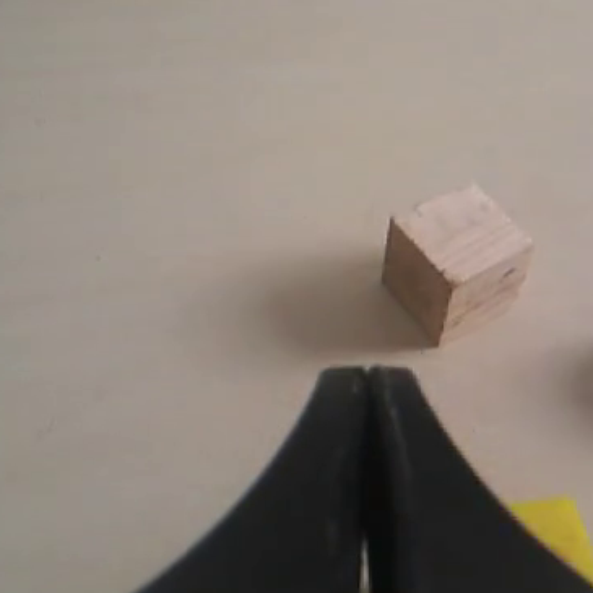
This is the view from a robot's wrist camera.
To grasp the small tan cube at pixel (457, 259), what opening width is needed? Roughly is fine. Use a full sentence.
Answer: The real width of the small tan cube at pixel (457, 259) is roughly 65 millimetres.
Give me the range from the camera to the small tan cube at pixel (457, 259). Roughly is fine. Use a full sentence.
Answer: By my estimate, the small tan cube at pixel (457, 259) is 359 millimetres from the camera.
